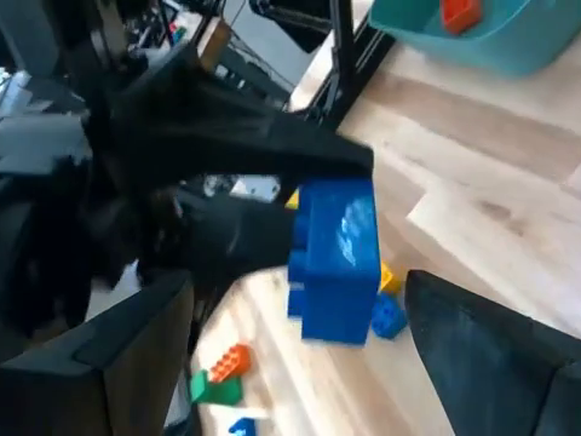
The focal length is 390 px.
- Quick one: depth of the surface at [289, 153]?
1: 12cm 2: 23cm
- 1
- The surface at [546, 287] is how far from the camera?
1: 65cm 2: 30cm
- 2
- In this picture, how far from the camera is the surface at [193, 160]?
1: 5cm 2: 8cm 3: 13cm
- 3
